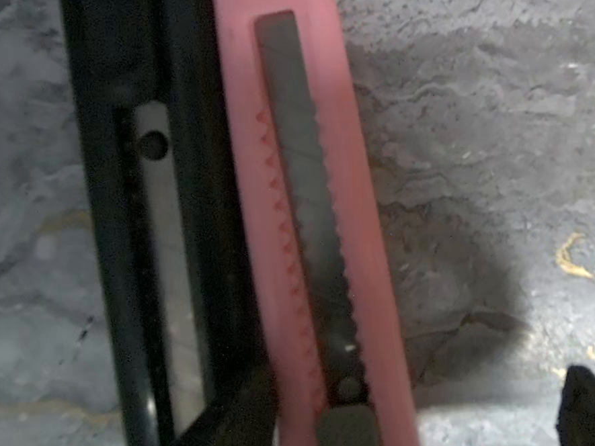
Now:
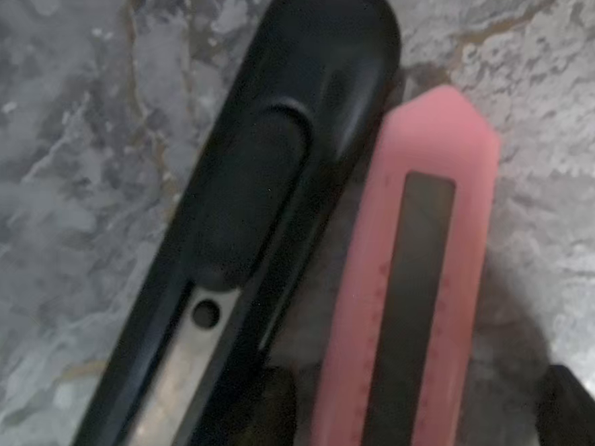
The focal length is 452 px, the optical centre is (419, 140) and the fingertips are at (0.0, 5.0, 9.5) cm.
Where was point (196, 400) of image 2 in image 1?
[186, 235]
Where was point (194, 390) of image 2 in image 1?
[181, 225]
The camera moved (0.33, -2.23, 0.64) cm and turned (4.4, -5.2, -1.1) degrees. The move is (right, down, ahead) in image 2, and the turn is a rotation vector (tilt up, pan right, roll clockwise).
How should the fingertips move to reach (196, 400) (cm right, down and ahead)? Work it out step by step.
In image 1: (186, 235)
Lens distortion: small
Without the rotation = (186, 235) rotated by (-4.4, 5.2, 1.1) degrees = (230, 263)
Shift in y = 263 - 400 = -137 px
Pixels from centre = 263 - 140 = 123 px
Depth = (focal length × move down - pixels from centre × move ahead) / shift = (452 × (-2.23) - 123 × 0.64) / (-137) = (-1007.96 - 78.72) / (-137) = -1086.68 / (-137) = 7.9 cm
Right of the camera ≈ -3.9 cm
Down from the camera ≈ 4.3 cm
Offset = (right, down, depth) - fingertips = (-3.9, 4.3, 7.9) - (0.0, 5.0, 9.5) = (-3.9, -0.7, -1.6) cm
Between the fingers? maybe
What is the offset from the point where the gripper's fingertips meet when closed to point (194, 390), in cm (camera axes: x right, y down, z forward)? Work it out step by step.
In image 1: (181, 225)
Lens distortion: small
Without the rotation = (181, 225) rotated by (-4.4, 5.2, 1.1) degrees = (226, 253)
Shift in y = 253 - 390 = -137 px
Pixels from centre = 253 - 140 = 113 px
Depth = (focal length × move down - pixels from centre × move ahead) / shift = (452 × (-2.23) - 113 × 0.64) / (-137) = (-1007.96 - 72.32) / (-137) = -1080.28 / (-137) = 7.9 cm
Right of the camera ≈ -3.9 cm
Down from the camera ≈ 4.1 cm
Offset = (right, down, depth) - fingertips = (-3.9, 4.1, 7.9) - (0.0, 5.0, 9.5) = (-3.9, -0.9, -1.6) cm
Between the fingers? maybe
